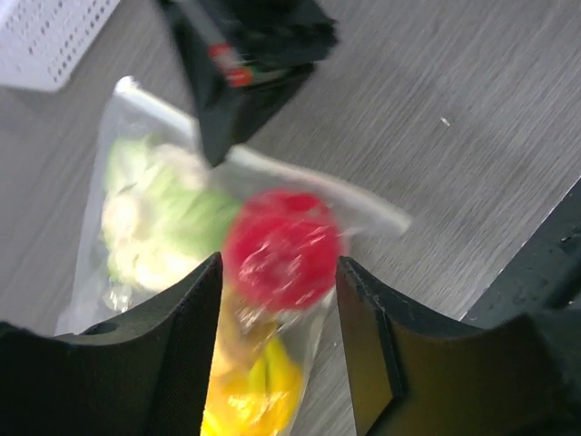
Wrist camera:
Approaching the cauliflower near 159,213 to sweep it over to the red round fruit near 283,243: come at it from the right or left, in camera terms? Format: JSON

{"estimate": "left"}

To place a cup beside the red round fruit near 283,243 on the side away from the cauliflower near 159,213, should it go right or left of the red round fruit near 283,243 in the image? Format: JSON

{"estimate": "right"}

